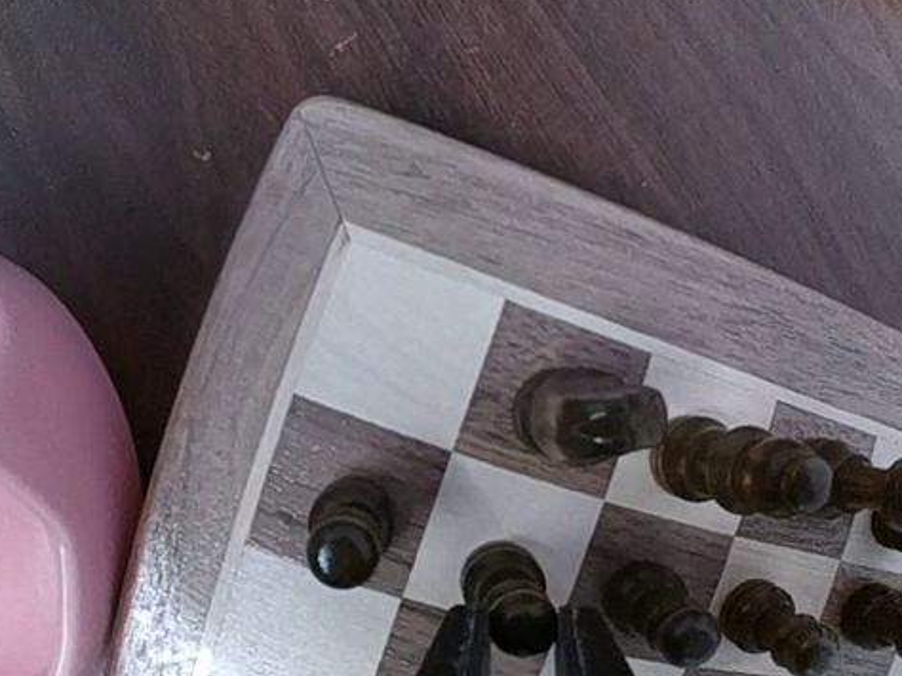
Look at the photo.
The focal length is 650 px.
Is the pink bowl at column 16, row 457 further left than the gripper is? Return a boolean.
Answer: true
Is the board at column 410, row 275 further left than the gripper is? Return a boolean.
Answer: true
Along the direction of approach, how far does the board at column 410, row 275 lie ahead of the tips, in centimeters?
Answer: 4.6cm
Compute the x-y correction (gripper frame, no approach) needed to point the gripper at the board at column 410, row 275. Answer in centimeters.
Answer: left by 2.1cm; up by 4.2cm
